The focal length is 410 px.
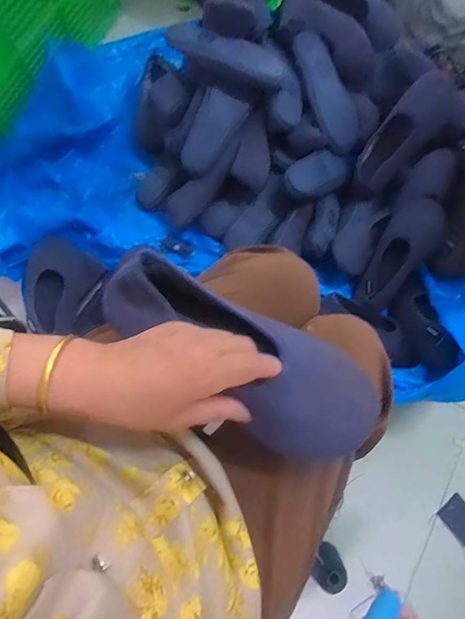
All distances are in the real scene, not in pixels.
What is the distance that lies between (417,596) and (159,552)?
0.75 metres

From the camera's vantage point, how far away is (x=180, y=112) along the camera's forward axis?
0.91 m

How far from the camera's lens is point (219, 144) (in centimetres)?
87.4

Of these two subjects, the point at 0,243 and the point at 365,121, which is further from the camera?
the point at 365,121

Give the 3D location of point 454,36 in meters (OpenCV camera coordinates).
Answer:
(0.567, -0.698, 1.074)

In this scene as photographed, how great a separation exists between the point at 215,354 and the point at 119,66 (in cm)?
112.5

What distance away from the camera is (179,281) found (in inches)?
14.99

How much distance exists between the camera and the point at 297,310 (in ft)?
1.52

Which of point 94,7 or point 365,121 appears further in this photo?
point 94,7

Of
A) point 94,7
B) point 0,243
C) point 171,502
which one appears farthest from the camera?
point 94,7

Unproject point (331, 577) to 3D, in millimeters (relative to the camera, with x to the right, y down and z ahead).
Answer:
(170, 461, 684)

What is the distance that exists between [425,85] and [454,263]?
1.139ft

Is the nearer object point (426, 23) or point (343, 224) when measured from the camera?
point (343, 224)

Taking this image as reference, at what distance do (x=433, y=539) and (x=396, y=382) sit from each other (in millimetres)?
347

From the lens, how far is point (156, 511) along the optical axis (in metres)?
0.30

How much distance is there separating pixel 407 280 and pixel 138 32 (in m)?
0.94

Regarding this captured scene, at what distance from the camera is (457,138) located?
32.81 inches

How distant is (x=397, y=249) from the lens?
839 mm

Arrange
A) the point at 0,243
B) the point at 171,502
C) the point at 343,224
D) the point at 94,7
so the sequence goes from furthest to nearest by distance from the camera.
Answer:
the point at 94,7, the point at 343,224, the point at 0,243, the point at 171,502

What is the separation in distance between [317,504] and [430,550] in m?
0.59

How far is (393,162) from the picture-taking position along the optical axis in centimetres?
88.1

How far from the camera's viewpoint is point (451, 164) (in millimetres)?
822

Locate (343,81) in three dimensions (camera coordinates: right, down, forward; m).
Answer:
(0.240, -0.492, 0.907)
